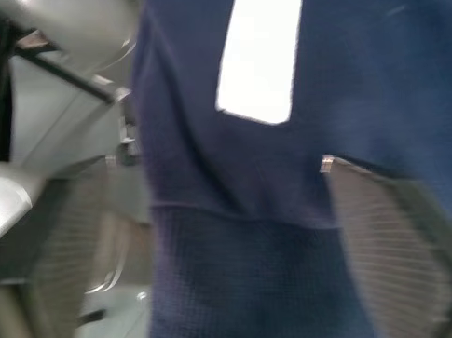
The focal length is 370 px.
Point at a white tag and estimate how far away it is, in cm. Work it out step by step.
Position in the image: (262, 40)
Opposite edges: (229, 24), (298, 31)
Size in the image = sqrt((298 - 229)^2 + (31 - 24)^2) = 69 px
Actual size: about 2.5 cm
Distance = focal length * actual size / size in the image = 370 * 2.5 / 69 = 13.4 cm
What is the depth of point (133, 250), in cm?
38.2
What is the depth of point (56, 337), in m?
0.068
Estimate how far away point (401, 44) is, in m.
0.131
